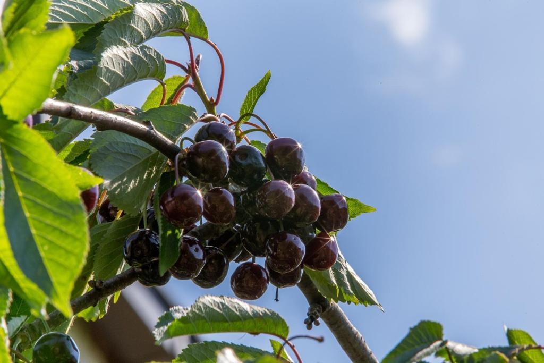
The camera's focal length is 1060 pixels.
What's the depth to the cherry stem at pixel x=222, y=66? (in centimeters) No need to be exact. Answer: 73 centimeters
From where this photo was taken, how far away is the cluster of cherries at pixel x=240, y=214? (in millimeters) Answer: 613 millimeters
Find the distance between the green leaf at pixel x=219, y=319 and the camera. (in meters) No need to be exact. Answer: 0.56 meters
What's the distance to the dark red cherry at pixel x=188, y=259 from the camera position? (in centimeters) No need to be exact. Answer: 59 centimeters
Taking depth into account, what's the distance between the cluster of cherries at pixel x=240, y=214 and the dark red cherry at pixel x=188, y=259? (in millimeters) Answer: 43 millimeters
